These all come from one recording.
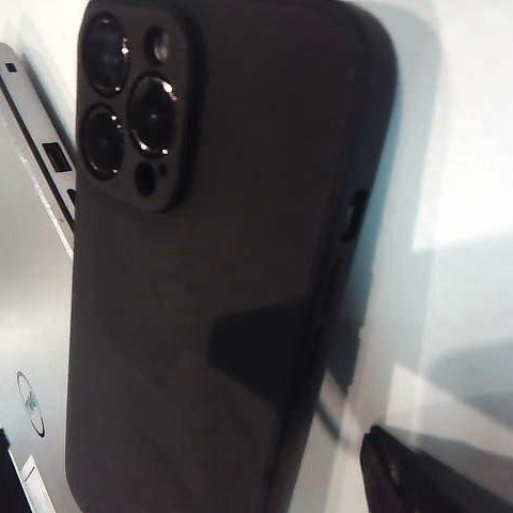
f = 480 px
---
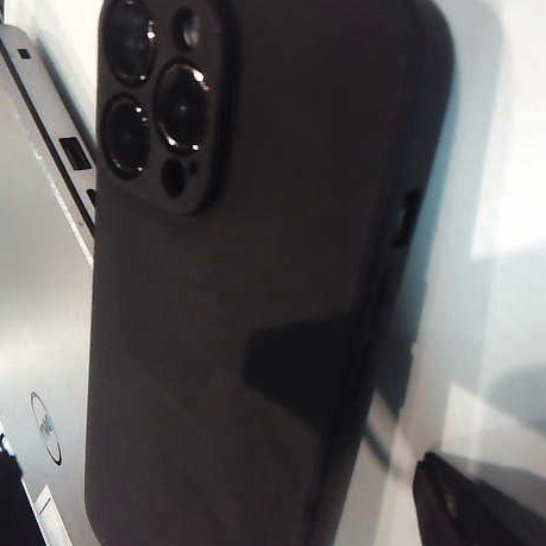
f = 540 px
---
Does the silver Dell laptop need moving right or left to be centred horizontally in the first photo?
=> Right.
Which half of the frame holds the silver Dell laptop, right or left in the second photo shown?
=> Left.
